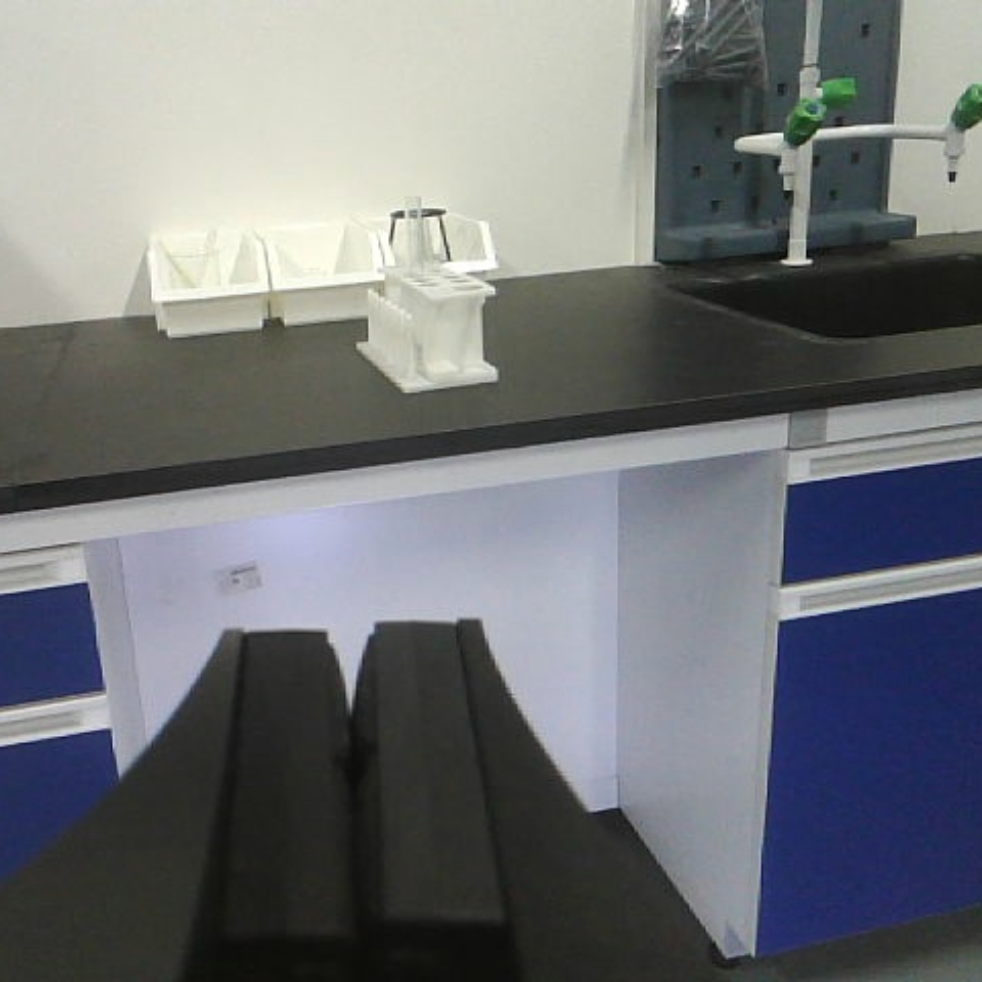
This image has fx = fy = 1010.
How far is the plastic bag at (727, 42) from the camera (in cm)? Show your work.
Real size ~ 15.6 cm
Endpoints: (661, 42), (764, 42)
Size in the image = 764 - 661 = 103 px
Depth = focal length * real size / size in the image = 1010 * 15.6 / 103 = 153.0 cm
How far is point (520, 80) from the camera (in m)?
1.54
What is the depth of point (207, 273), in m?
1.40
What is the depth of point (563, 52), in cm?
153.5
